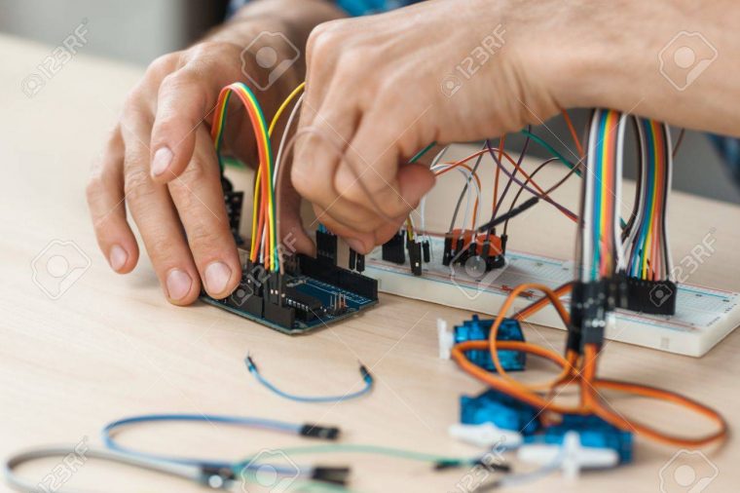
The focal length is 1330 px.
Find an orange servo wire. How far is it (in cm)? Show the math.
Position in the image: (578, 377)
Endpoints: (458, 344), (722, 439)
Apparent size = √((722 - 458)² + (439 - 344)²) = 281 px
Real size ≈ 9.3 cm
Distance from the camera = focal length × real size / apparent size = 1330 × 9.3 / 281 = 44.0 cm
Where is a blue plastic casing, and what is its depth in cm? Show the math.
Position in the image: (589, 435)
Endpoints: (526, 437), (632, 441)
Apparent size = √((632 - 526)² + (441 - 437)²) = 106 px
Real size ≈ 3.3 cm
Distance from the camera = focal length × real size / apparent size = 1330 × 3.3 / 106 = 41.4 cm
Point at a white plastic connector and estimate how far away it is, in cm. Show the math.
Position in the image: (570, 455)
Endpoints: (518, 452), (618, 459)
Apparent size = √((618 - 518)² + (459 - 452)²) = 100 px
Real size ≈ 3.1 cm
Distance from the camera = focal length × real size / apparent size = 1330 × 3.1 / 100 = 41.2 cm
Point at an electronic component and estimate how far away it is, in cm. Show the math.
Position in the image: (298, 295)
Endpoints: (203, 299), (376, 289)
Apparent size = √((376 - 203)² + (299 - 289)²) = 173 px
Real size ≈ 6.8 cm
Distance from the camera = focal length × real size / apparent size = 1330 × 6.8 / 173 = 52.3 cm
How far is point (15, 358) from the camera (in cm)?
47.6
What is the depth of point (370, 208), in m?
0.51
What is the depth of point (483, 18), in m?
0.49
